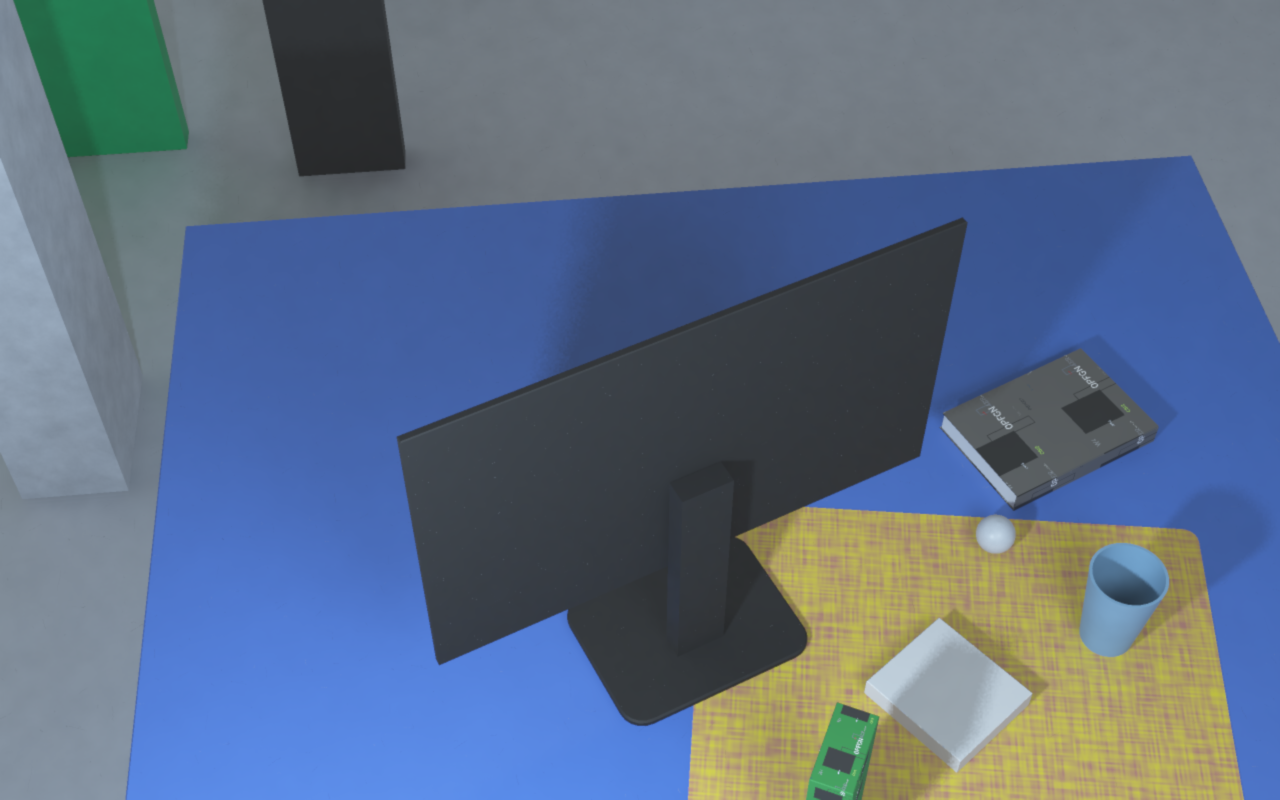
In terms of depth, which comes first from the camera: the monitor or the book?
Answer: The monitor.
I want to know how far the ball at (995, 534) is from the camera. Round it.
Answer: About 1.8 m.
How far does the camera sit from the box at (948, 694)? Round it.
Answer: About 1.7 m.
